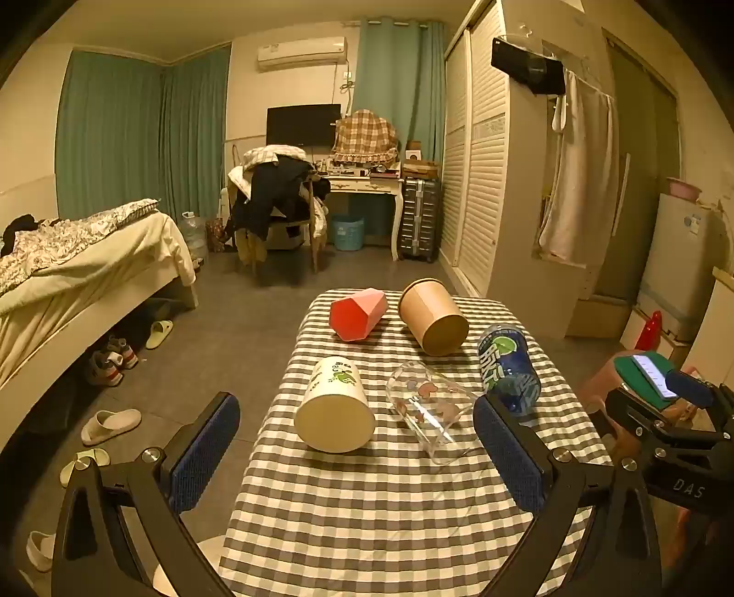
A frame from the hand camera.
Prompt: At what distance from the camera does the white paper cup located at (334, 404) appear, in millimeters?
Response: roughly 226 mm

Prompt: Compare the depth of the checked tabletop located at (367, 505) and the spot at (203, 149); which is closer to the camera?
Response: the checked tabletop located at (367, 505)

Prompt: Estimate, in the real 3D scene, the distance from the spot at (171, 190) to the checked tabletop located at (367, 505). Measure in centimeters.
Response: roughly 386.9 cm

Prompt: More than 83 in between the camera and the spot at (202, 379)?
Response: no

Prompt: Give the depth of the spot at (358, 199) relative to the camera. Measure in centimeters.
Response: roughly 252.4 cm

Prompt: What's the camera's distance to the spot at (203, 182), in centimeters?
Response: roughly 269.7 cm

